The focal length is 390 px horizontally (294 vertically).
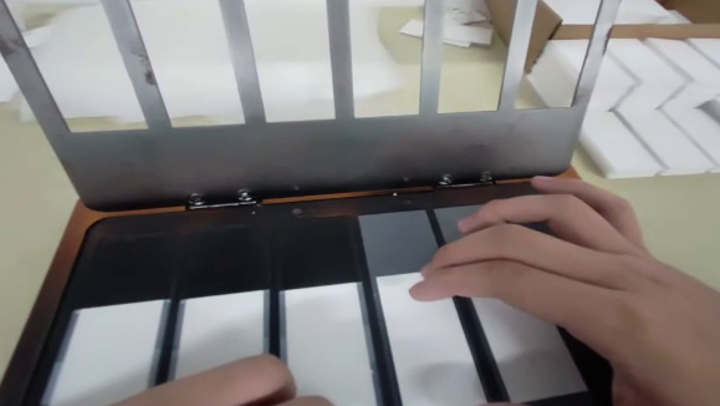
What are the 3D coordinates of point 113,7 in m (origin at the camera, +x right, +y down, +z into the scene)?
(-0.102, -0.107, 0.152)

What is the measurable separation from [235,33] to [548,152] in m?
0.20

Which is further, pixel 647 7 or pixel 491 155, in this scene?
pixel 647 7

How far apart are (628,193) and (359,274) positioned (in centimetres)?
20.1

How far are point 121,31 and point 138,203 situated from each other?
4.65 inches

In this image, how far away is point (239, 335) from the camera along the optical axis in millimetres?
196

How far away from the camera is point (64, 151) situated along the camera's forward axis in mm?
197

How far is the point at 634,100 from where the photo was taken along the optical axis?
30.3cm

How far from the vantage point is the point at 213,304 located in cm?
20.4

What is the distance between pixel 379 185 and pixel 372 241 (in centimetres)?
4.4

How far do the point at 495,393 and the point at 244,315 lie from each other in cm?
12.0

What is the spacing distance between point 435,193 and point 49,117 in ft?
0.68

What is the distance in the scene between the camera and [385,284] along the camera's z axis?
21.2cm

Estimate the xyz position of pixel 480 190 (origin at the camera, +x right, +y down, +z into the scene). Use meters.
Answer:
(0.077, -0.011, 0.249)

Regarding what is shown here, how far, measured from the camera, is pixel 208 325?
0.20 metres

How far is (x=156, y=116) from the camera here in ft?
0.62

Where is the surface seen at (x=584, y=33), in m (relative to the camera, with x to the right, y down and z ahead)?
(0.193, -0.192, 0.303)

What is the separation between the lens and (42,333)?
0.20 m

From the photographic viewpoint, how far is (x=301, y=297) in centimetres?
20.7
